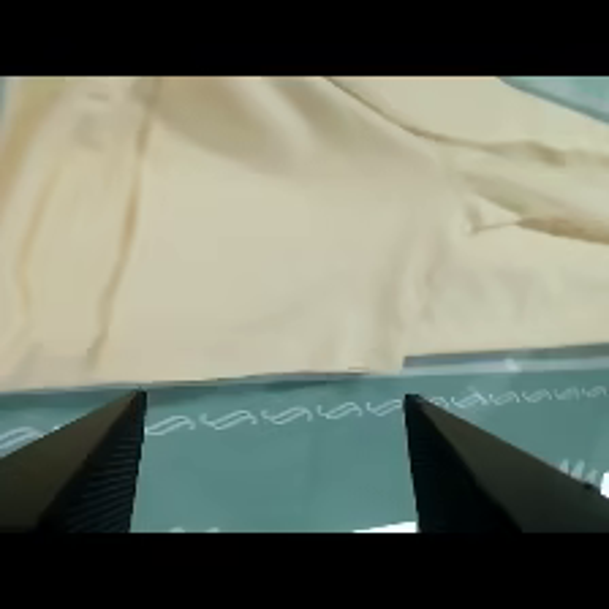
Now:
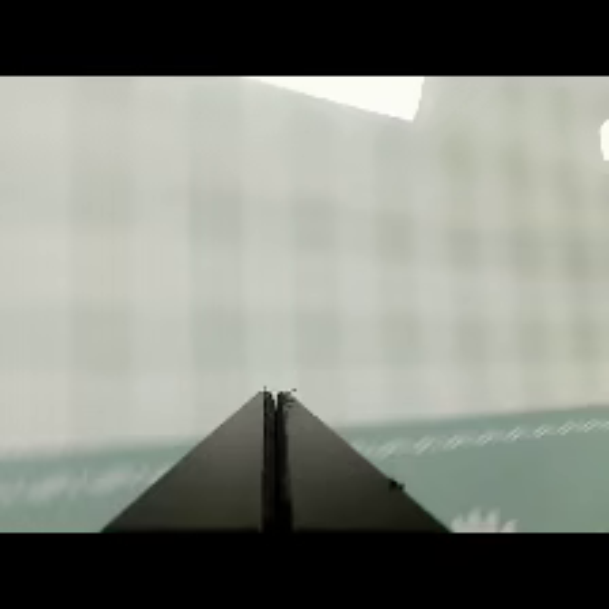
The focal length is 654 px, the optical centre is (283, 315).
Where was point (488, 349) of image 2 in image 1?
out of view
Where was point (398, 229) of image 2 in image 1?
[579, 167]
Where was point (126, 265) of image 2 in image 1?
[290, 186]
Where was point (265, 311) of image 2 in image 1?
[421, 253]
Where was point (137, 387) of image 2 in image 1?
[276, 331]
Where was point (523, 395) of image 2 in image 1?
out of view
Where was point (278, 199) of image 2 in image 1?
[467, 117]
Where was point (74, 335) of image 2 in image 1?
[222, 268]
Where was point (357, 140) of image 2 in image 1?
out of view
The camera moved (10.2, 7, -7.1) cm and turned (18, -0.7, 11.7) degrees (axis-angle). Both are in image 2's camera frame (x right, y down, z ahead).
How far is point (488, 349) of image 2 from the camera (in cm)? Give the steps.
Same point in image 1: out of view, so can't triangulate
Depth: about 55.7 cm
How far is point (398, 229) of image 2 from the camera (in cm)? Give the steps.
Same point in image 1: (579, 167)
Lens distortion: small
Without the rotation = (579, 167) rotated by (-18, 0.7, -11.7) degrees = (564, 317)
Disparity in x = 564 - 398 = 166 px
Pixels from centre = 564 - 283 = 281 px
Depth = (focal length * move right - pixels from centre * move ahead) / disparity = (654 * 10.2 - 281 * (-7.1)) / 166 = (6670.8 - (-1995.1)) / 166 = 8665.9 / 166 = 52.2 cm
